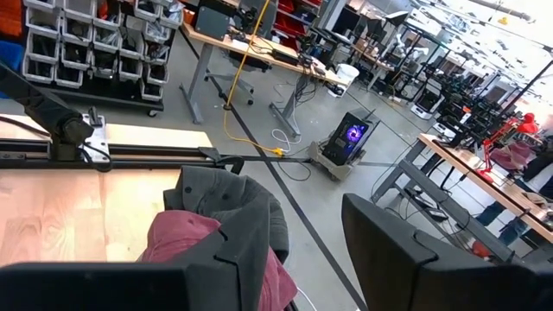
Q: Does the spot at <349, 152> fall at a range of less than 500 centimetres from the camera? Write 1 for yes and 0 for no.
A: 1
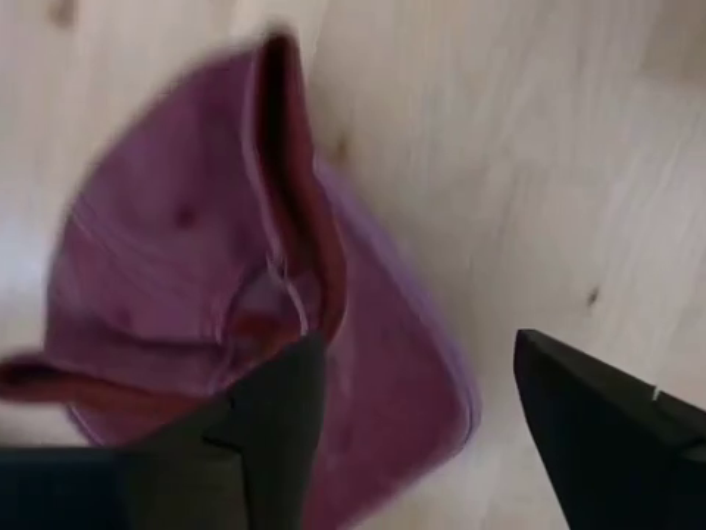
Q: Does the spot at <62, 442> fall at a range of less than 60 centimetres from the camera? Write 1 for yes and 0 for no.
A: 1
